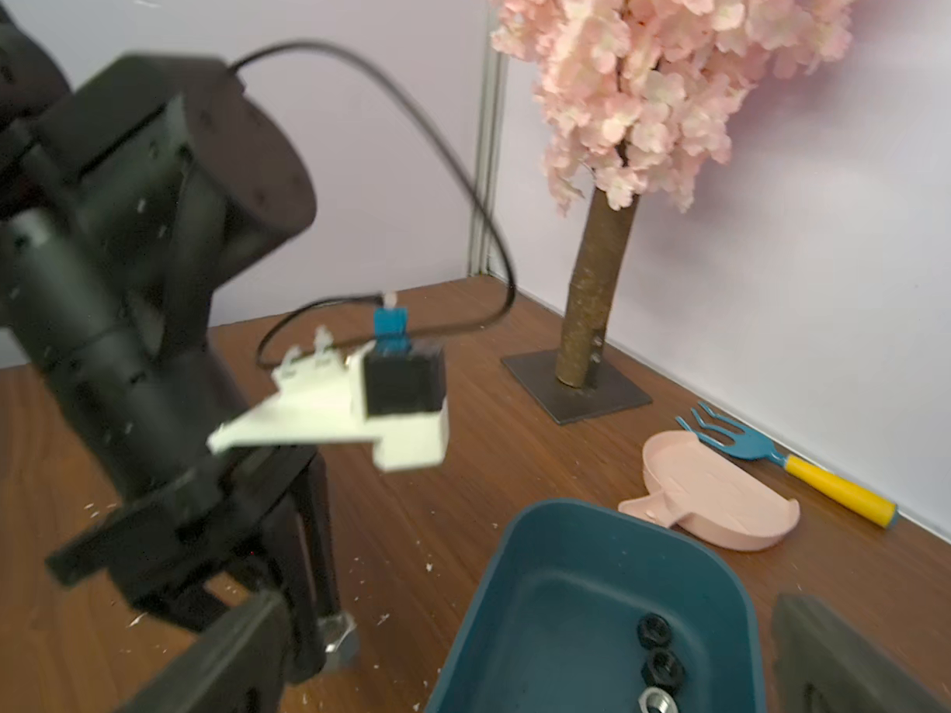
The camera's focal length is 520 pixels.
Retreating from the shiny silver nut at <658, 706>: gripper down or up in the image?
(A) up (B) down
(A)
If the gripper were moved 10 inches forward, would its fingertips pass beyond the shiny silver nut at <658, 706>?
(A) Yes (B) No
(A)
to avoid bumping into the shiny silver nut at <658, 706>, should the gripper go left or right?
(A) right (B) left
(B)
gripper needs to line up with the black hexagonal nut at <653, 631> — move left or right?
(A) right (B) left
(A)
